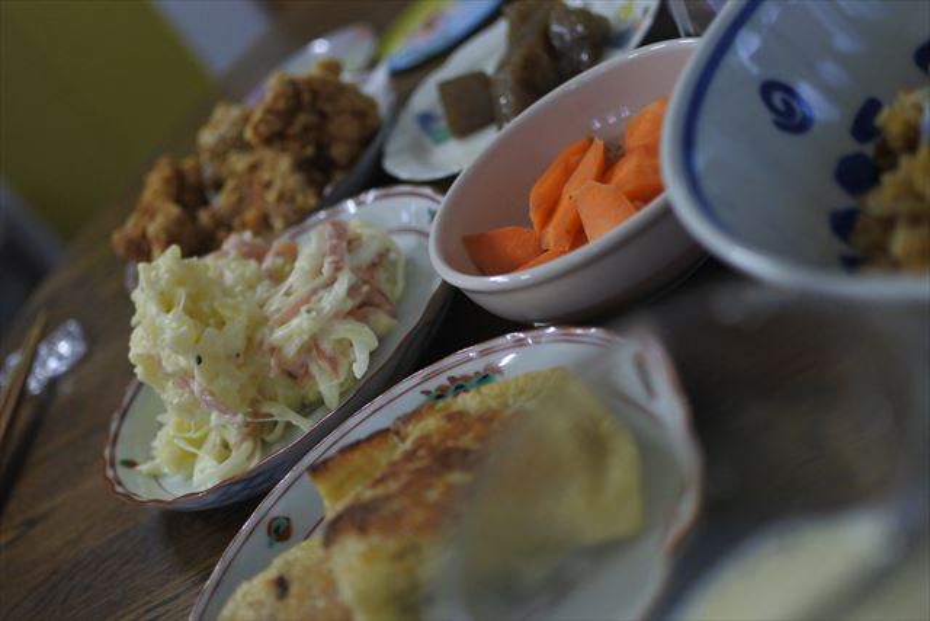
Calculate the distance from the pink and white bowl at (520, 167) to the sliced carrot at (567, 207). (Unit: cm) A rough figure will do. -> 5cm
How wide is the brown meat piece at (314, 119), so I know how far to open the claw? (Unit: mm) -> 42mm
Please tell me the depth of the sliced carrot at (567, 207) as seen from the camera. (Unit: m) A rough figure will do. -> 0.47m
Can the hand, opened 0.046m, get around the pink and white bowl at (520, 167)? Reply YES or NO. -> NO
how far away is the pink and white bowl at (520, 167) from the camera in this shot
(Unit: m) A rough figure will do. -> 0.51m
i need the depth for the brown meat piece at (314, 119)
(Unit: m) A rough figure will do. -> 0.67m
